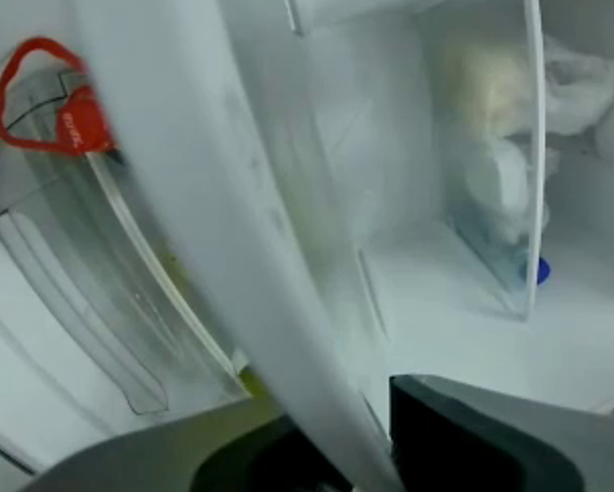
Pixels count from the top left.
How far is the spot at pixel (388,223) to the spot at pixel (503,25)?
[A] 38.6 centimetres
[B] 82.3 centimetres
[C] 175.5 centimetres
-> A
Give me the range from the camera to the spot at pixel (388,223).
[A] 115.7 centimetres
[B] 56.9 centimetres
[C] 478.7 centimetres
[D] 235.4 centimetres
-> B
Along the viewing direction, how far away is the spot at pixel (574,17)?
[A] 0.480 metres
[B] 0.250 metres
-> B
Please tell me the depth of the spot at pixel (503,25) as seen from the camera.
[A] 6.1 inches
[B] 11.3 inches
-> B
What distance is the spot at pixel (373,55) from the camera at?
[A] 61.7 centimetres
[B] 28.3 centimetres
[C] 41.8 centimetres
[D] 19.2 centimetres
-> C
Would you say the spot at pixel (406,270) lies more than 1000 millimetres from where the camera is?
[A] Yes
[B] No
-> B
